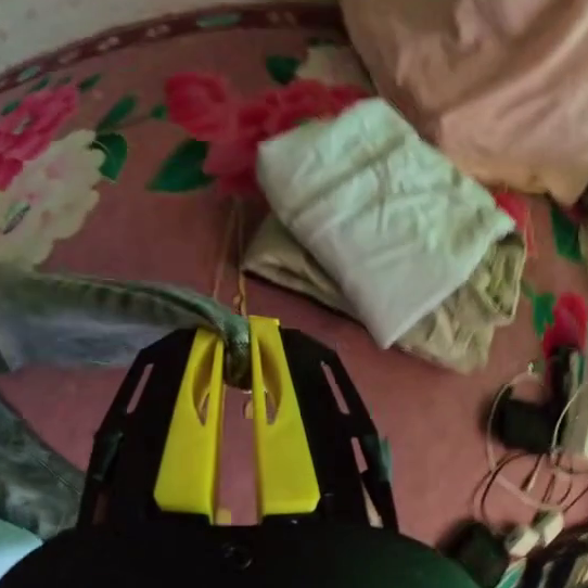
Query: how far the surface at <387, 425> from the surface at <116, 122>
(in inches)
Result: It's about 41.8 inches.
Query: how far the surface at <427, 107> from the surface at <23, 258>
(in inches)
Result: It's about 41.1 inches.
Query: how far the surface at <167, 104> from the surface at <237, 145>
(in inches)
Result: It's about 12.8 inches.
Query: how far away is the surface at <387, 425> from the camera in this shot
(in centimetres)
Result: The camera is 46.5 centimetres from the surface at <387, 425>.
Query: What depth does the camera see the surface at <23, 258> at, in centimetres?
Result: That's 56.5 centimetres.
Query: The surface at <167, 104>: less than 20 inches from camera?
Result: no
